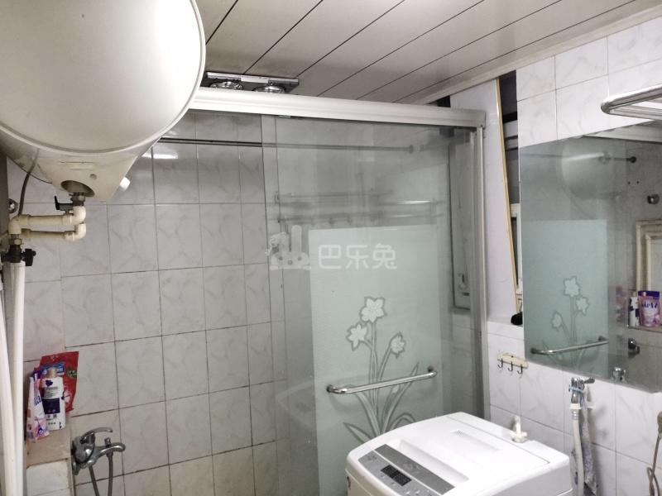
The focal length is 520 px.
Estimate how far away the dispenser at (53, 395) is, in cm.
204.5
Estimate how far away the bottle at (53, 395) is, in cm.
204.5
